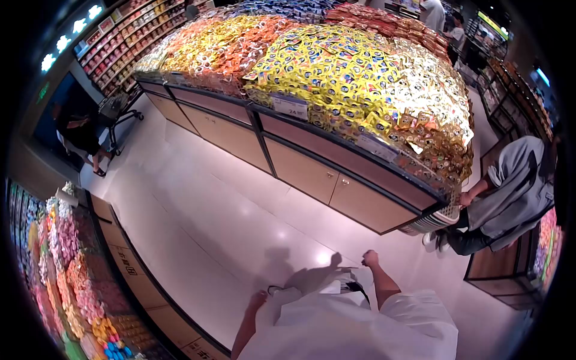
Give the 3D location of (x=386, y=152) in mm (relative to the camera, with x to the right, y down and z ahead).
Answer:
(350, -113, 572)

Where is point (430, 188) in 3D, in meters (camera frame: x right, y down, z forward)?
(0.563, 0.018, 0.558)

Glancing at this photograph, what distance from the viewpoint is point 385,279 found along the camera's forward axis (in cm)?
41.7

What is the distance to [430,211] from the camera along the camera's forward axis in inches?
26.74

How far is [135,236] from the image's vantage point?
141.1cm

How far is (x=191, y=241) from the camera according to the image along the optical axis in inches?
55.01

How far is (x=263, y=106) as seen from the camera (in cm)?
77.7

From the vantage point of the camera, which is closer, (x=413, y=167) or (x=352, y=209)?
(x=413, y=167)

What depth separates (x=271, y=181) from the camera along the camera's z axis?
153.2cm

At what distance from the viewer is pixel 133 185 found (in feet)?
5.286

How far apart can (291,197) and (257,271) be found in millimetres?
650

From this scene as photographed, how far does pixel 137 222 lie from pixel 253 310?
175.6 cm

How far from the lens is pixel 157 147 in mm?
1812

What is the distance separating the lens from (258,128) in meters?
0.951

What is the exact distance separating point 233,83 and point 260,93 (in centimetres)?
15.1

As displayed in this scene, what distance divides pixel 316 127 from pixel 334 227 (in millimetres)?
889

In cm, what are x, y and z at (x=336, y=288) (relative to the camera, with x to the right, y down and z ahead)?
(13.5, 28.0, 42.6)

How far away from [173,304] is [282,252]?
1.105 m

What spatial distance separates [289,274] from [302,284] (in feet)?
0.571
